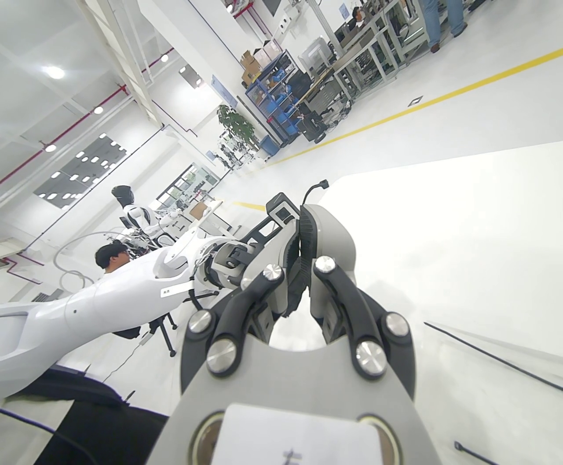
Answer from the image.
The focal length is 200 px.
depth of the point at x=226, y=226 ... 3.36m.
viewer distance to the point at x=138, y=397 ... 1.96m.
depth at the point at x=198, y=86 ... 5.48m.
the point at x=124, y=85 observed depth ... 4.99m.
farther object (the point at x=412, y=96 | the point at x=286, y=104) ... The point at x=286, y=104.
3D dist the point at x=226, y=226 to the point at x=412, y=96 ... 3.19m.
